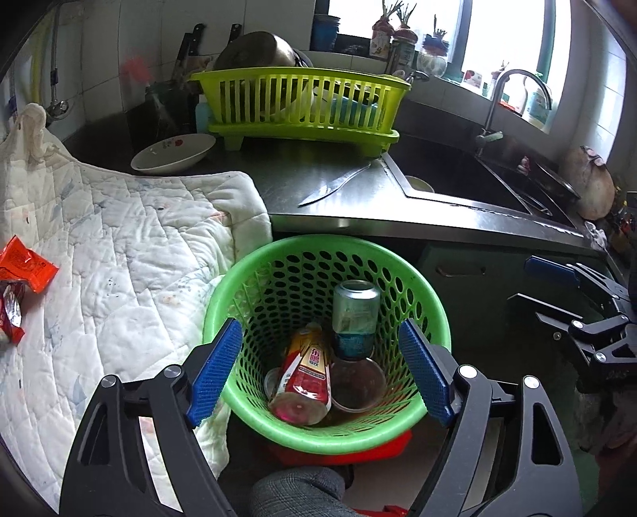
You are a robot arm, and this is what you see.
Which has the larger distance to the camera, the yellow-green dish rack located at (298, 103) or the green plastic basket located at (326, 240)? The yellow-green dish rack.
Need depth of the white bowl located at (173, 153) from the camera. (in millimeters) 433 millimeters.
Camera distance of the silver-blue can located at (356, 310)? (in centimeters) 32.3 centimeters.
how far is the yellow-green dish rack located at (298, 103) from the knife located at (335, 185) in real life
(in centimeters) 18.3 centimeters.
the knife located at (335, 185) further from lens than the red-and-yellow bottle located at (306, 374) Yep.
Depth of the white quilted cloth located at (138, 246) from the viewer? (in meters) 0.234 meters.
